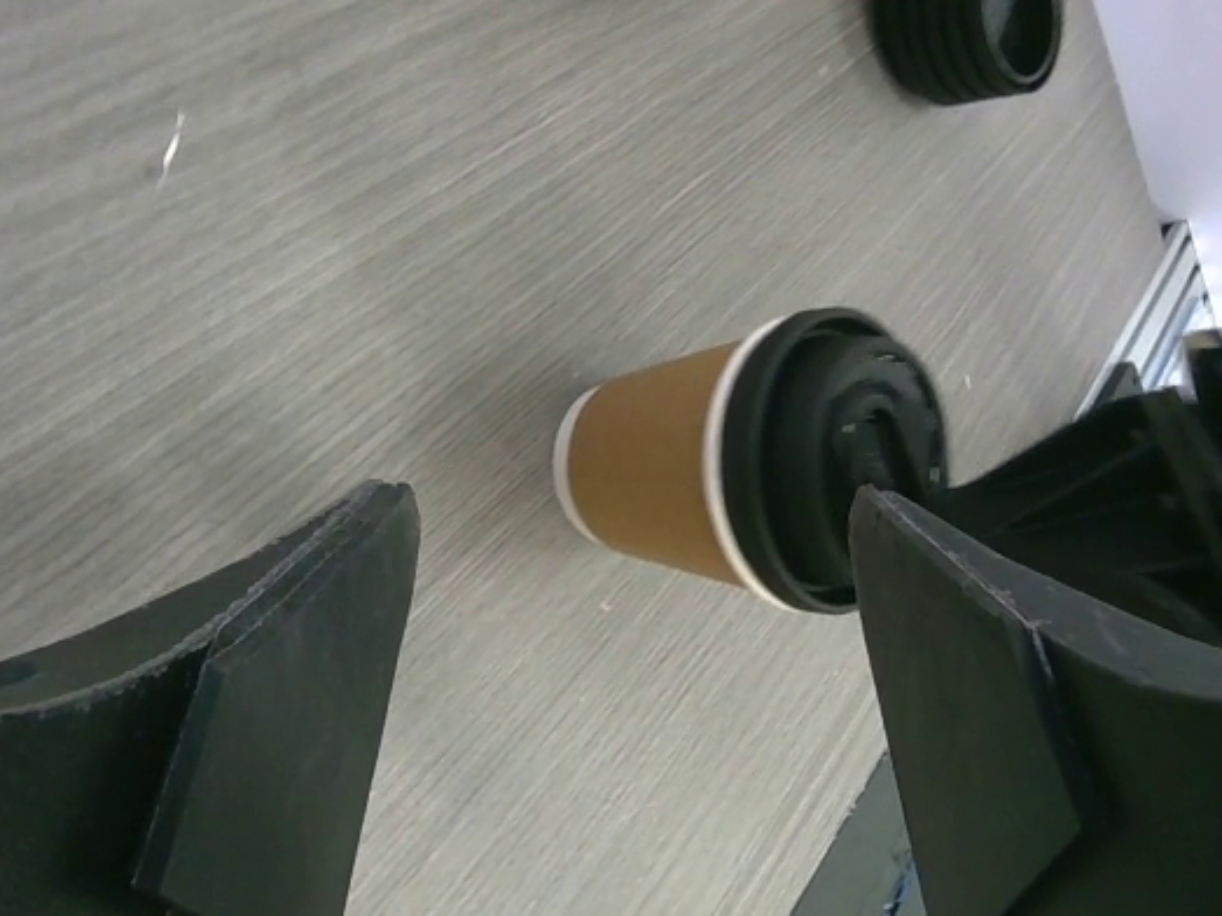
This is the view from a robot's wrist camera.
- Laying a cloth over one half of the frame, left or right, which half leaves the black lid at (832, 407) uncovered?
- Left.
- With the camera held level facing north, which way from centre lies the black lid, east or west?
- East.
